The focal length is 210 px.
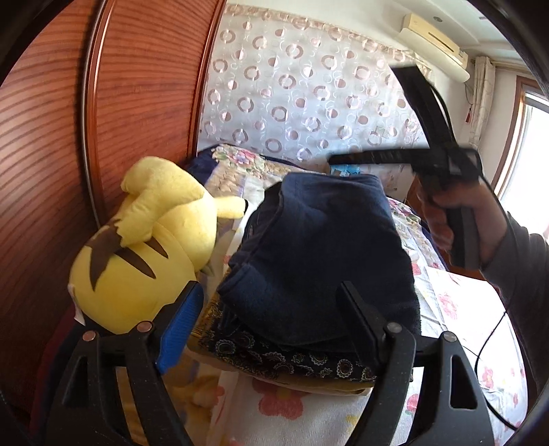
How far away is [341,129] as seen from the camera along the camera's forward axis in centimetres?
173.0

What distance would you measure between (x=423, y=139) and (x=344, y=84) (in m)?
1.005

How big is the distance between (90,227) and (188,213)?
0.368 m

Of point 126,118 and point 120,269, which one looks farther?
point 126,118

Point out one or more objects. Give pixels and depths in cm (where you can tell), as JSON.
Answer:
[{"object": "slatted wooden wardrobe door", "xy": [51, 138]}, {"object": "patterned curtain", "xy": [309, 85], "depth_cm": 152.8}, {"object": "folded navy garment", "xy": [319, 246]}, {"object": "yellow plush toy", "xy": [144, 246], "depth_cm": 31.4}, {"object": "black cable", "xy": [483, 343]}, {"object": "dark paisley cloth", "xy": [274, 356], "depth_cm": 12.0}]

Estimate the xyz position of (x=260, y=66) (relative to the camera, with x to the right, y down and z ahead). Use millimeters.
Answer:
(-76, -1454, 1454)

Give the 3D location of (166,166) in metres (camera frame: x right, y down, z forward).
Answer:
(-0.193, -0.122, 0.353)

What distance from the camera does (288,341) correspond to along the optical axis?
11.6 cm

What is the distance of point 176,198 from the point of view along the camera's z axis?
35.2cm

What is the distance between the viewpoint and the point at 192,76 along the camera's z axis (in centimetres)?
75.0

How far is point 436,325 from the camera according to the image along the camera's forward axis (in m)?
0.212

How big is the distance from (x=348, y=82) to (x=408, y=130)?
2.469 feet

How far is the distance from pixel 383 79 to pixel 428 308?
2051 millimetres

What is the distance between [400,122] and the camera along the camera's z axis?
1.558m

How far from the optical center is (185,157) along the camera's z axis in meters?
1.017

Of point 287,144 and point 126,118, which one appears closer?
point 126,118

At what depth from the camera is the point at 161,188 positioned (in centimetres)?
32.6

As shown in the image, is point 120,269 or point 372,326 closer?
point 372,326
